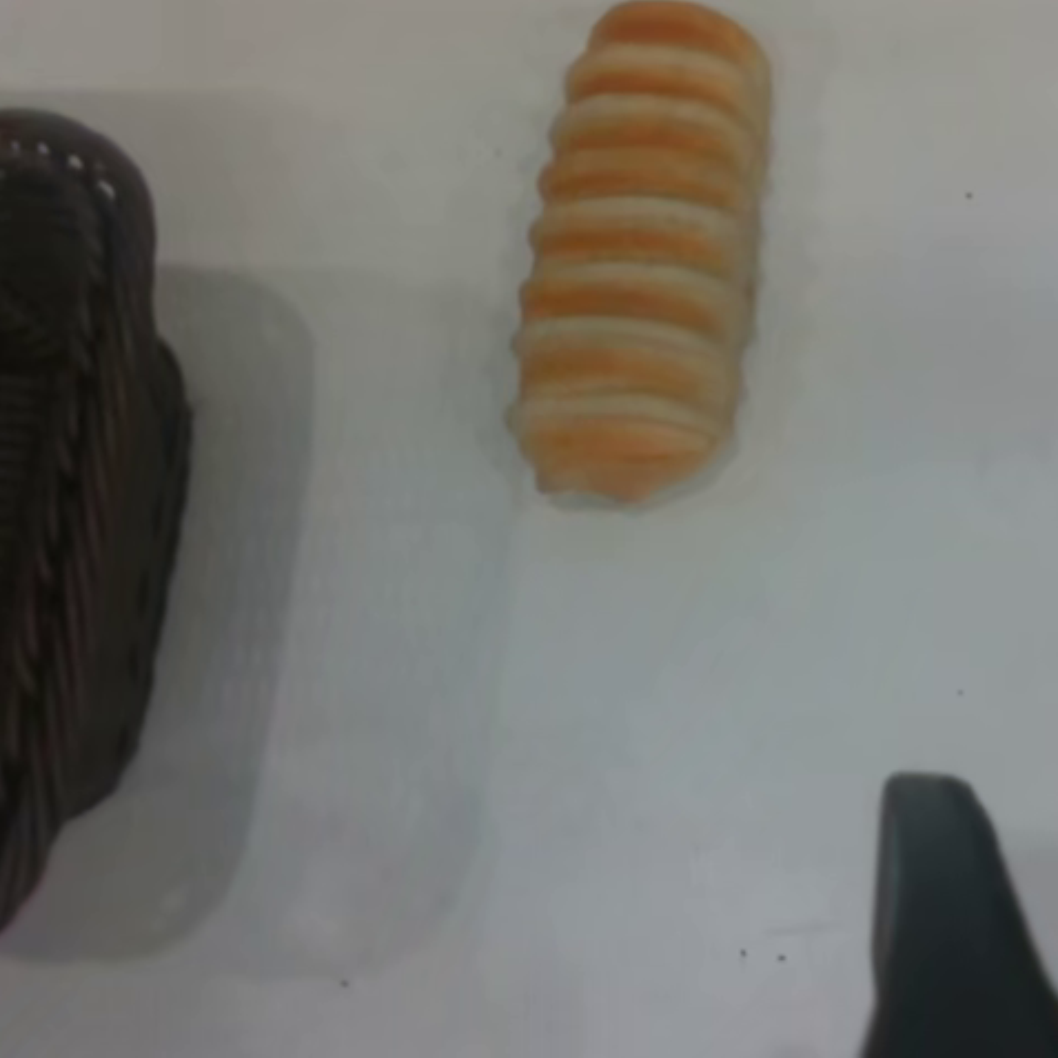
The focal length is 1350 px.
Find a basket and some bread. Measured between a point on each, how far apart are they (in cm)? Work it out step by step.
Basket: at (65, 420), depth ≈ 30.6 cm
Bread: at (637, 293), depth ≈ 36.2 cm
Offset across the image ≈ 13.4 cm
Depth offset = 36.2 - 30.6 = 5.6 cm
Total distance = √(offset across the image² + depth offset²) = √(13.4² + 5.6²) = 14.5 cm
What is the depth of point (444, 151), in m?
0.428
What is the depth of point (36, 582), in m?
0.296
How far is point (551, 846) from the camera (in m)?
0.364
